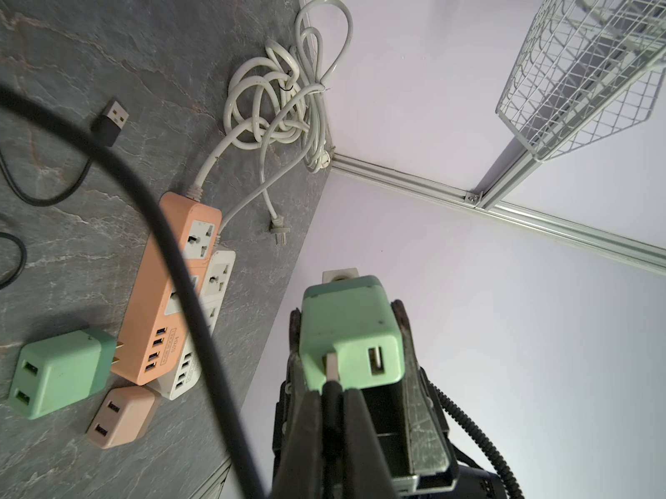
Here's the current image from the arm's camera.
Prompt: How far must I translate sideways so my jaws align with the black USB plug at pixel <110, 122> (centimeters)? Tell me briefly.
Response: 13.7 cm left or so.

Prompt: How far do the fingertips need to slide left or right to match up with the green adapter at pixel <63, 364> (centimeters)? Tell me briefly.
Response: 16.7 cm left.

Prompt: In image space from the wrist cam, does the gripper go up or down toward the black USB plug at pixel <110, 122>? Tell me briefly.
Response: Up from the camera's view.

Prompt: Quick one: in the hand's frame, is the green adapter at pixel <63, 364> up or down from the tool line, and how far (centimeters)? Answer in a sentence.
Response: Go 5.7 cm down.

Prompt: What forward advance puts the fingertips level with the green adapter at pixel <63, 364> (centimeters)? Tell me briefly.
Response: Looks like 6.6 cm.

